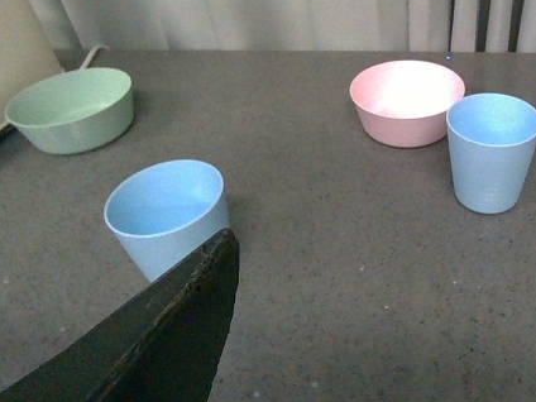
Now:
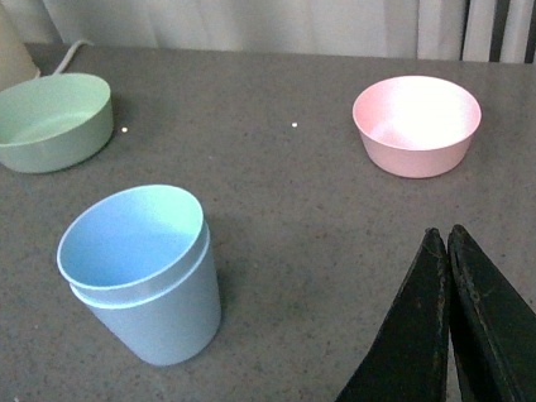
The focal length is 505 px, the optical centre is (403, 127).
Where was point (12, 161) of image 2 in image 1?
[44, 142]
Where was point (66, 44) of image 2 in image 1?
[85, 49]
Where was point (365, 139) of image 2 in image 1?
[362, 114]
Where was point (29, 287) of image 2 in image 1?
[67, 244]
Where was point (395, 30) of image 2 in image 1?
[387, 25]
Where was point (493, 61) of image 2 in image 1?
[479, 50]
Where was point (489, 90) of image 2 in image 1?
[475, 75]
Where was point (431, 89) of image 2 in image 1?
[420, 70]
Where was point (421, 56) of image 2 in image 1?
[412, 48]
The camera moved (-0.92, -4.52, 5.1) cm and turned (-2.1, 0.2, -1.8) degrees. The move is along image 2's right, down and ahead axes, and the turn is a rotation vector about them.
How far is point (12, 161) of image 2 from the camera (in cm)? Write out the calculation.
Match in image 1: (44, 142)
Lens distortion: too large to triangulate
Estimated depth ~ 45.9 cm
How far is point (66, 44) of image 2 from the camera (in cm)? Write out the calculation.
Match in image 1: (85, 49)
Lens distortion: small
Without the rotation = (85, 49) rotated by (2.1, -0.2, 1.8) degrees = (83, 20)
Parallax in y = 20 - 44 = -24 px
Pixels from centre = 20 - 127 = -107 px
Depth = (focal length * move down - pixels from centre * move ahead) / parallax = (505 * (-4.52) - (-107) * 5.1) / (-24) = (-2282.6 - (-545.7)) / (-24) = -1736.9 / (-24) = 72.4 cm
